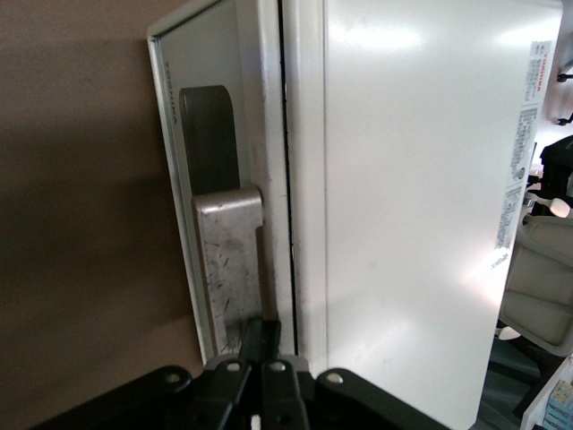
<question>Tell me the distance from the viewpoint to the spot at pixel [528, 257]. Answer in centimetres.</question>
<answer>Approximately 122.4 cm.</answer>
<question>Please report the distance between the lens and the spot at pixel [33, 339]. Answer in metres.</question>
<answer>Approximately 0.276 m.</answer>
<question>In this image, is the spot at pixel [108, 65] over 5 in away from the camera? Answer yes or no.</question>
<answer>Yes.</answer>
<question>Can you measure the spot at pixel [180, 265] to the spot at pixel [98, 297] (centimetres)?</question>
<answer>Approximately 7.4 cm.</answer>
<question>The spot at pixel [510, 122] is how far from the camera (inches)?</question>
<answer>Approximately 8.1 in.</answer>
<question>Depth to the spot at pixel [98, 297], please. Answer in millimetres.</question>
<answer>Approximately 298 mm.</answer>
